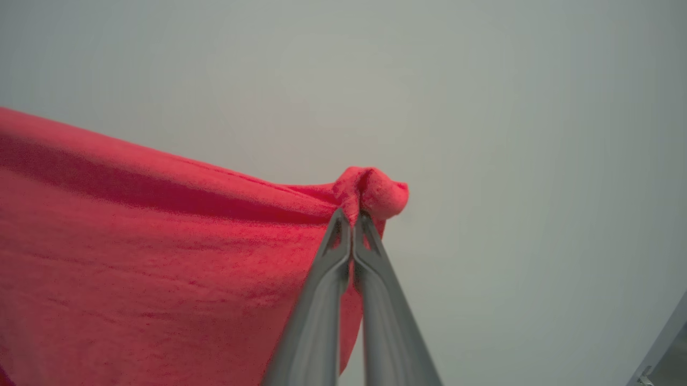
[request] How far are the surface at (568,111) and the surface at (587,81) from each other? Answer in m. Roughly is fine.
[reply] Close to 0.06 m.
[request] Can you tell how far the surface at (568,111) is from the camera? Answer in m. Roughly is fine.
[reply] I'd estimate 0.36 m.
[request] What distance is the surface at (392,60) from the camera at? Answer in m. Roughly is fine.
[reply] 0.37 m.
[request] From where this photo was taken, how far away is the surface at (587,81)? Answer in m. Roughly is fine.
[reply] I'd estimate 0.37 m.
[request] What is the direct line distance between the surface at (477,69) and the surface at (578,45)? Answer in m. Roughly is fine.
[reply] Around 0.16 m.
